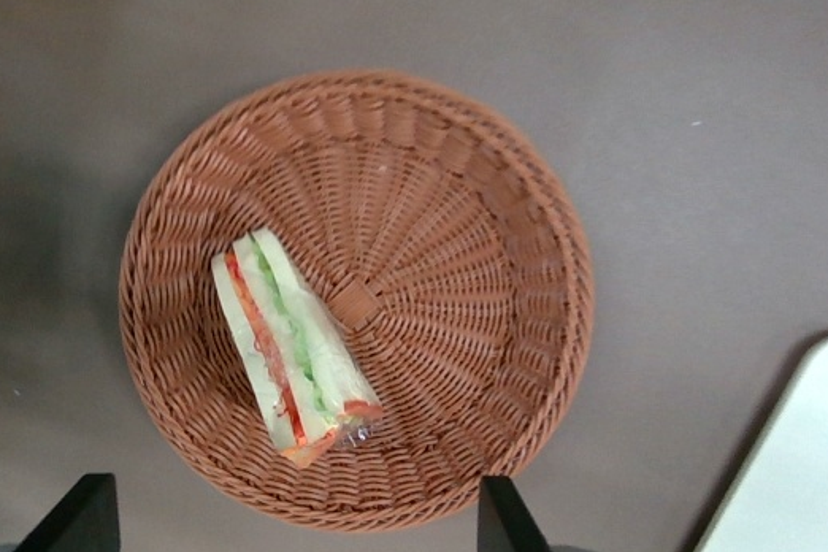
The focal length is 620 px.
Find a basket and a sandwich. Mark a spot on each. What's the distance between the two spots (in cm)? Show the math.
Basket: at (471, 184), depth ≈ 40.1 cm
Sandwich: at (289, 351), depth ≈ 34.5 cm
Gap in the image plane ≈ 15.3 cm
Depth gap = 40.1 - 34.5 = 5.6 cm
Straight-line distance = √(gap in the image plane² + depth gap²) = √(15.3² + 5.6²) = 16.3 cm
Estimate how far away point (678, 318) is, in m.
0.427
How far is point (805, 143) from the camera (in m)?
0.402
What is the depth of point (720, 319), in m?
0.426
